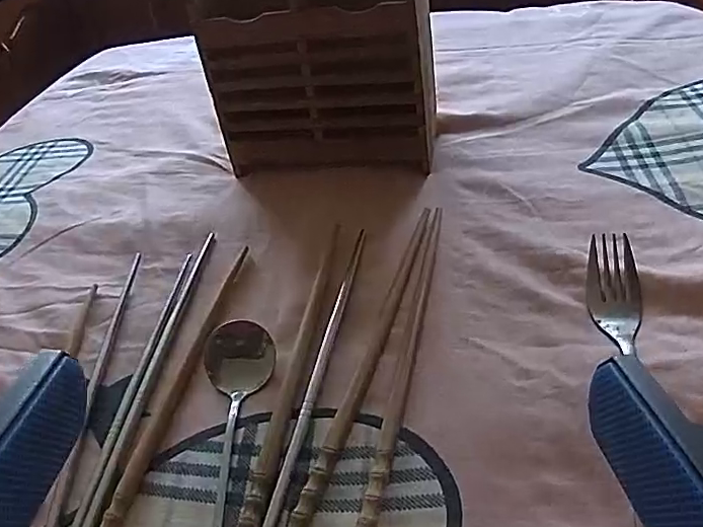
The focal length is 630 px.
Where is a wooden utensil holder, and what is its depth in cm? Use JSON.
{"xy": [312, 19], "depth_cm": 37.5}
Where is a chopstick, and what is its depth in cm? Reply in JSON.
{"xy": [380, 472], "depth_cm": 22.3}
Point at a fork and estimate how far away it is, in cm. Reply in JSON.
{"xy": [611, 276], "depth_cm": 29.2}
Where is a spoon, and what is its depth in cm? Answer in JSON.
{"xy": [239, 358], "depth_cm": 27.4}
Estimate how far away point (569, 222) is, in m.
0.341
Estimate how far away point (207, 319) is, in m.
0.312
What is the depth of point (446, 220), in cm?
36.3
